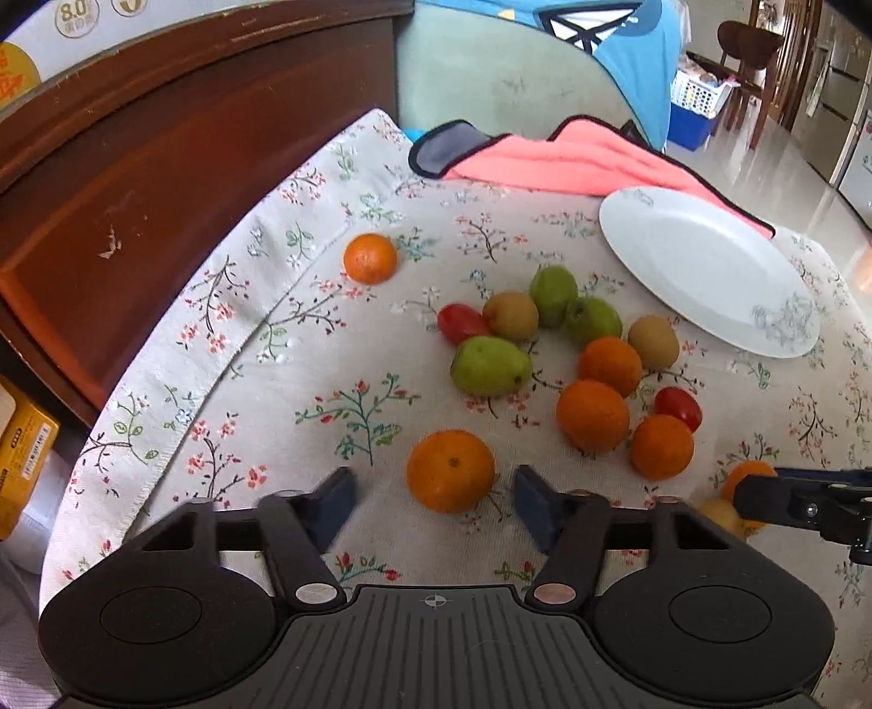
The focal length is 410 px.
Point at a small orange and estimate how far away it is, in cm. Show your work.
Location: (370, 259)
Edges: (343, 259), (398, 259)
Size in pixels = 398 − 343 = 55 px
True size ≈ 3.2 cm
Distance from the camera = focal length × true size ÷ size in pixels = 410 × 3.2 ÷ 55 = 23.9 cm
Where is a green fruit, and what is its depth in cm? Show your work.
Location: (489, 365)
Edges: (452, 361), (532, 372)
Size in pixels = √((532 − 452)² + (372 − 361)²) = 81 px
True size ≈ 3.7 cm
Distance from the camera = focal length × true size ÷ size in pixels = 410 × 3.7 ÷ 81 = 18.7 cm
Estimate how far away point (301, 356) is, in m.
0.208
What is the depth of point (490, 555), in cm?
14.9
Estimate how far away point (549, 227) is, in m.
0.284
